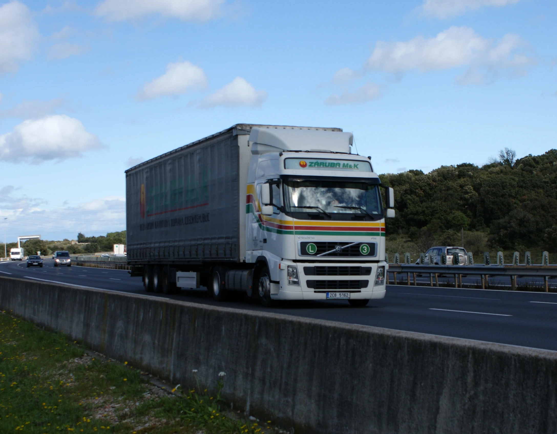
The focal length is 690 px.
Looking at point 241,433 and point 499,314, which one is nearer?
point 241,433

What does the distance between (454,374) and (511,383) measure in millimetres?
400

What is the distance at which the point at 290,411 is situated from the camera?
5.58 meters

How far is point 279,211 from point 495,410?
37.4 feet

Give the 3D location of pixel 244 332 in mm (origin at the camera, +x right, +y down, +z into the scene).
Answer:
(-324, 1087, 6527)

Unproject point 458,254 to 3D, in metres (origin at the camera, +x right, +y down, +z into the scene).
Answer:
(9.48, 2.00, 36.47)

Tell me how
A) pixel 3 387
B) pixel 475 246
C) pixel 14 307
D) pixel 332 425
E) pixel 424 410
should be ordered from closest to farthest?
pixel 424 410
pixel 332 425
pixel 3 387
pixel 14 307
pixel 475 246

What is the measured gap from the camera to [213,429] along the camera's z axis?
6109 millimetres

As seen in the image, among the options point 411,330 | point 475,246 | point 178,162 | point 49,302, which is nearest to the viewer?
point 411,330

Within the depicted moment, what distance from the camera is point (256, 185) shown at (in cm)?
1631

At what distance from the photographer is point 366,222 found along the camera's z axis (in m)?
15.3

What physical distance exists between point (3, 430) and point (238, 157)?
10.9 metres

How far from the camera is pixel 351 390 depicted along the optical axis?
493cm

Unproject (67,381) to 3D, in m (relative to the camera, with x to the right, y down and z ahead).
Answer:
(-2.84, 2.22, 9.30)

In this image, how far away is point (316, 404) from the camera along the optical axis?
208 inches

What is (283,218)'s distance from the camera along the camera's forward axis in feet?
48.9

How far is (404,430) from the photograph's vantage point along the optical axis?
4.39m

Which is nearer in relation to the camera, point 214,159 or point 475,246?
point 214,159

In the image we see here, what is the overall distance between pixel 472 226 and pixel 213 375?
75.3 meters

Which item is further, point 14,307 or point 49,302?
point 14,307

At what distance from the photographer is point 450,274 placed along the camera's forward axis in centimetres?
2739

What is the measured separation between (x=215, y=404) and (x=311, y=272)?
8542mm

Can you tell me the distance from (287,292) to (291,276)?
37cm
